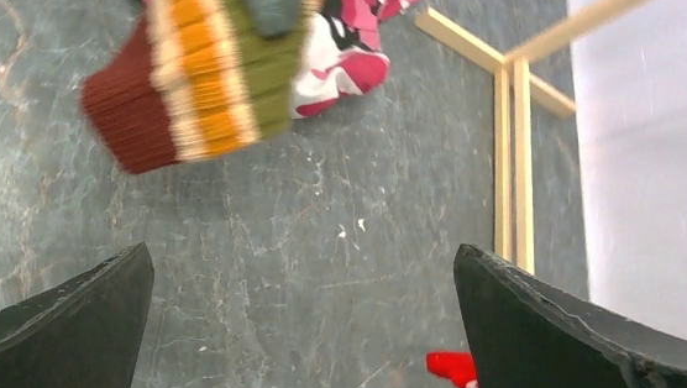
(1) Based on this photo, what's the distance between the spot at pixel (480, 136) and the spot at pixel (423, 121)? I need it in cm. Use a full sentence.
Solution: As the crow flies, the spot at pixel (480, 136) to the spot at pixel (423, 121) is 9.0 centimetres.
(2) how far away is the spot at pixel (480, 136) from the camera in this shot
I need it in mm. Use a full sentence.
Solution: Along the camera's viewing axis, the spot at pixel (480, 136) is 630 millimetres out.
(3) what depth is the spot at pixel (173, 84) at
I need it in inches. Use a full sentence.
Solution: The z-distance from the camera to the spot at pixel (173, 84) is 7.5 inches.
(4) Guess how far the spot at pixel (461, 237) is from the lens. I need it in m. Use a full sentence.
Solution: Measured from the camera, the spot at pixel (461, 237) is 0.562 metres away.
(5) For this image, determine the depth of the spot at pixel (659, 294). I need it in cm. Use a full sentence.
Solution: Looking through the camera, the spot at pixel (659, 294) is about 63.8 centimetres away.
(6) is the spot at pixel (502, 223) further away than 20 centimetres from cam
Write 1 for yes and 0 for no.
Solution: 1
